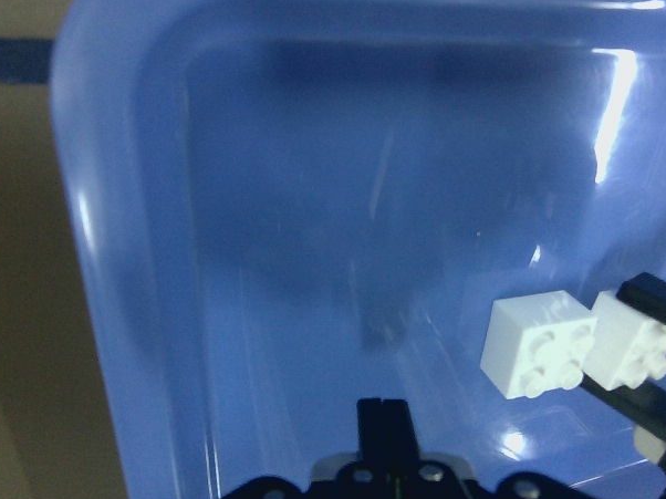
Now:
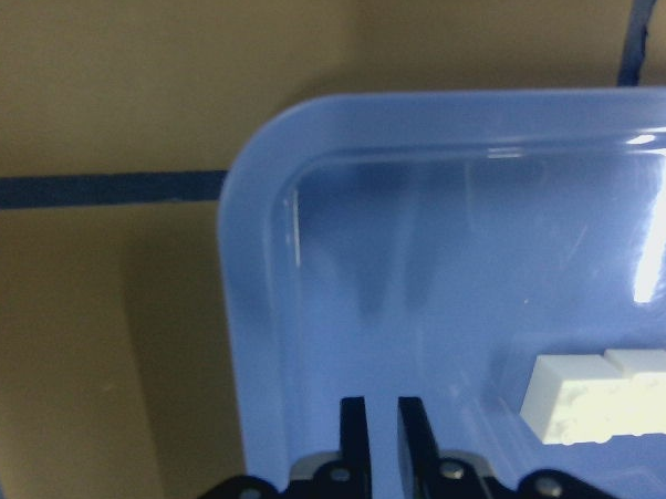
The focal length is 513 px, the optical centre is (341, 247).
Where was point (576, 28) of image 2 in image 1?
out of view
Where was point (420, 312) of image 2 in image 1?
[357, 250]
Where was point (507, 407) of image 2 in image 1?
[465, 359]
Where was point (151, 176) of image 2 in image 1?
out of view
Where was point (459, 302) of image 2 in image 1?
[404, 236]
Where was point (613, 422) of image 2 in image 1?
[583, 365]
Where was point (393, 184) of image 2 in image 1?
[314, 75]
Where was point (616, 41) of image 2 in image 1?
out of view
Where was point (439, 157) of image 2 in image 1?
[375, 37]
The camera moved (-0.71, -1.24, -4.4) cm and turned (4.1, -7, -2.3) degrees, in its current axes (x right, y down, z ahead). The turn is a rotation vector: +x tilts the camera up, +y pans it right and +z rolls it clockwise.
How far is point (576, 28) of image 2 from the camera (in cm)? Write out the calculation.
Match in image 1: out of view, so can't triangulate
Depth ≈ 17.1 cm
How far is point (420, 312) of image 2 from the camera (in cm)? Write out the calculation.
Match in image 1: (357, 250)
Lens distortion: small
Without the rotation = (357, 250) rotated by (-4.1, 7, 2.3) degrees = (420, 289)
Disparity in y = 289 − 312 = -23 px
Pixels from centre = 289 − 247 = 42 px
Depth = (focal length × move down − pixels from centre × move ahead) / disparity = (513 × (-1.24) − 42 × (-4.4)) / (-23) = (-636.12 − (-184.8)) / (-23) = -451.32 / (-23) = 19.6 cm
